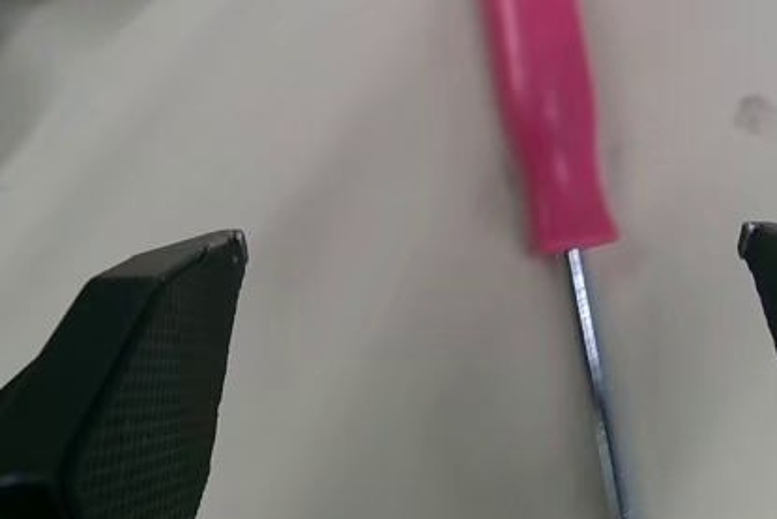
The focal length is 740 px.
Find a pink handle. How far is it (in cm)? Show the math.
Position in the image: (534, 25)
Opposite edges: (493, 60), (585, 45)
Span in pixels = sqrt((585 - 493)**2 + (60 - 45)**2) = 93 px
Real span ~ 1.9 cm
Distance = focal length * real span / span in pixels = 740 * 1.9 / 93 = 15.1 cm
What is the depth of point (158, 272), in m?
0.08
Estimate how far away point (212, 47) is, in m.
0.16
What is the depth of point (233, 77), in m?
0.16
